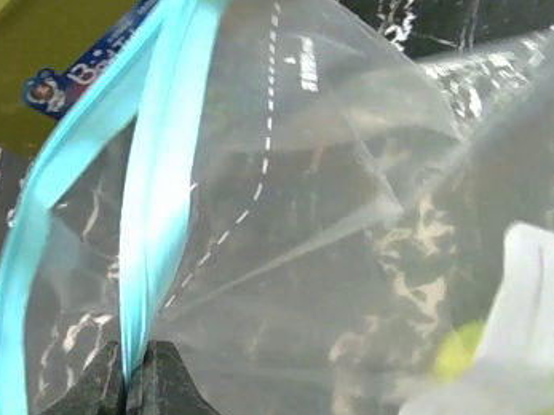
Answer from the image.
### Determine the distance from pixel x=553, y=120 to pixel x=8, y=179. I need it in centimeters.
~43.5 centimeters.

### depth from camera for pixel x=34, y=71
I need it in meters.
~0.428 meters.

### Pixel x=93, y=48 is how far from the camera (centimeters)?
~43.5 centimeters.

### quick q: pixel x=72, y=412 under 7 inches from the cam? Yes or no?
Yes.

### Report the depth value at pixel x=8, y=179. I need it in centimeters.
~58.7 centimeters.

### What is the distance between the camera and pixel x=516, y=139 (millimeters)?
~339 millimeters.

